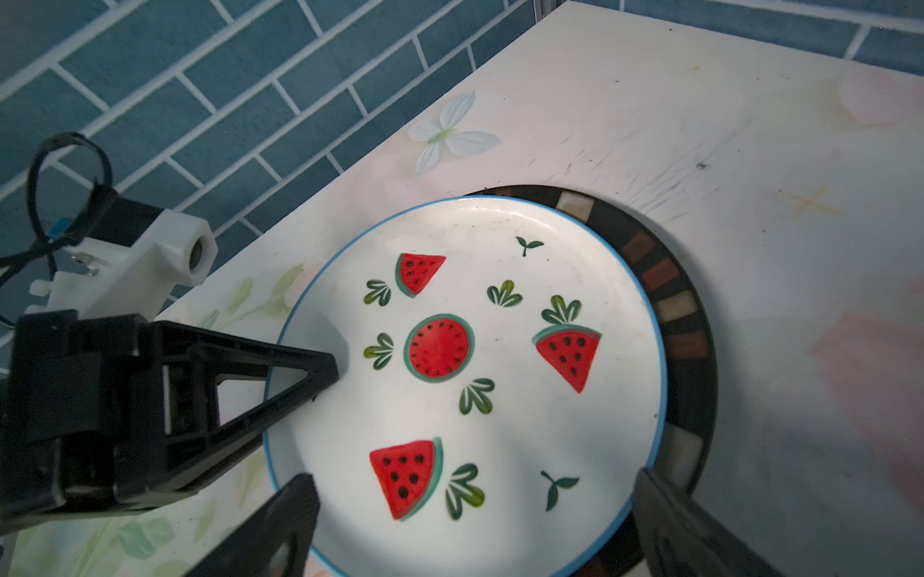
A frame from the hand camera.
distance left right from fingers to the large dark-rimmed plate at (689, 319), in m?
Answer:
Right by 0.109m.
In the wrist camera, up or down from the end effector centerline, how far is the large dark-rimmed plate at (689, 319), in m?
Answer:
Up by 0.009m.
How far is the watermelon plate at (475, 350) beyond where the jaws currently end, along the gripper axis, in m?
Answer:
About 0.093m.
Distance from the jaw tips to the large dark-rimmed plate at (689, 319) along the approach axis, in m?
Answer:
About 0.075m.
